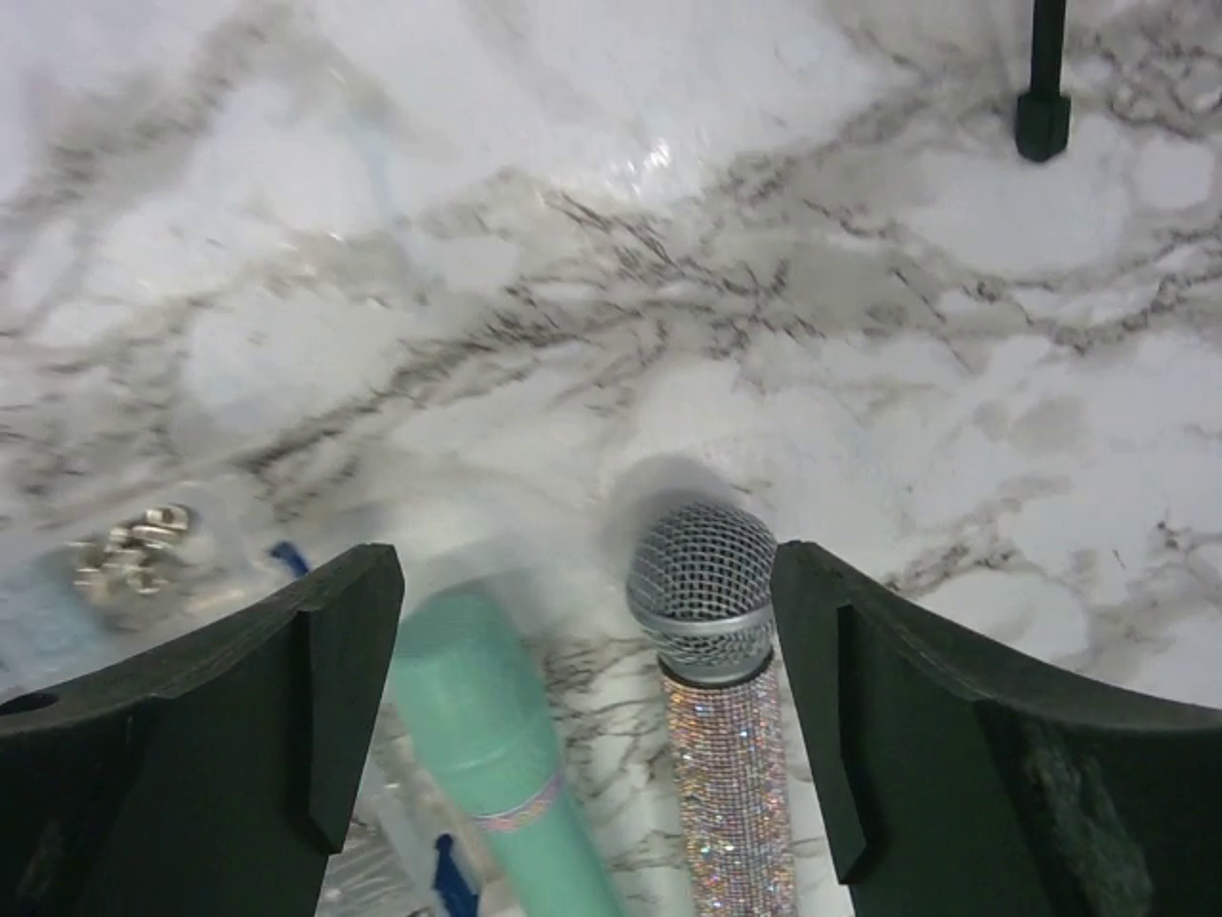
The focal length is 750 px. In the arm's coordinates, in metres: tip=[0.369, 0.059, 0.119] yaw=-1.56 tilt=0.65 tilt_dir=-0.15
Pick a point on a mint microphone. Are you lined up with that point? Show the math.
Mint microphone: pixel (487, 736)
Spot straight below the gripper: (561, 452)
Gap right in the picture ~ -0.027 m
Gap up in the picture ~ -0.079 m
Picture right, in the arm's axes = (cos(yaw), sin(yaw)) = (cos(-1.56), sin(-1.56)) = (0.011, -1.000)
Picture up, in the arm's axes = (-sin(yaw), cos(yaw)) = (1.000, 0.011)
Move = gap right * picture right + gap up * picture up = -0.027 * (0.011, -1.000) + (-0.079) * (1.000, 0.011) = (-0.079, 0.026) m
New position = tip + move = (0.369, 0.059) + (-0.079, 0.026) = (0.290, 0.085) m
Distance to move = sqrt((-0.079)**2 + 0.026**2) = 0.083 m
Lined up (within 0.02 m)? 0.083 >= 0.02, so no
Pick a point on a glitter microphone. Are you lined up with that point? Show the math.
Glitter microphone: pixel (711, 650)
Spot straight below the gripper: (561, 452)
Gap right in the picture ~ 0.040 m
Gap up in the picture ~ -0.053 m
Picture right, in the arm's axes = (cos(yaw), sin(yaw)) = (cos(-1.56), sin(-1.56)) = (0.011, -1.000)
Picture up, in the arm's axes = (-sin(yaw), cos(yaw)) = (1.000, 0.011)
Move = gap right * picture right + gap up * picture up = 0.040 * (0.011, -1.000) + (-0.053) * (1.000, 0.011) = (-0.053, -0.041) m
New position = tip + move = (0.369, 0.059) + (-0.053, -0.041) = (0.316, 0.018) m
Distance to move = sqrt((-0.053)**2 + (-0.041)**2) = 0.067 m
Lined up (within 0.02 m)? 0.067 >= 0.02, so no
